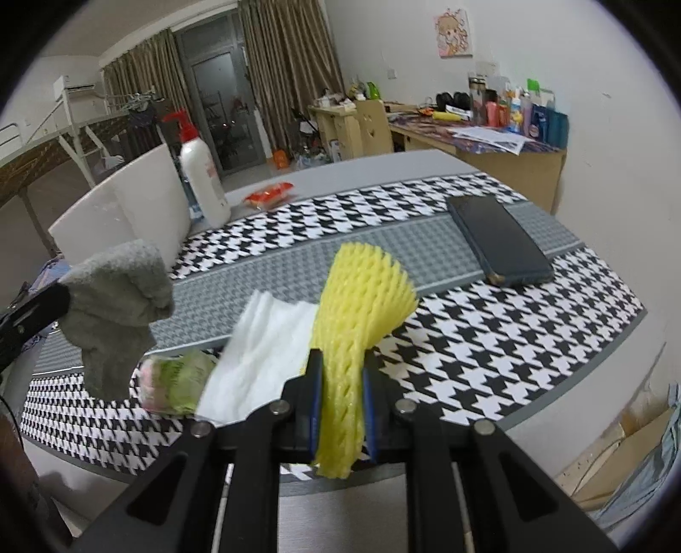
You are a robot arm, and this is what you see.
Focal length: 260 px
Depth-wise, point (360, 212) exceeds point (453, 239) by 3 inches.
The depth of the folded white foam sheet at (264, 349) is 7 inches.
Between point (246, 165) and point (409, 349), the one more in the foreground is point (409, 349).
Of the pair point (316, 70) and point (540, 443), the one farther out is point (316, 70).
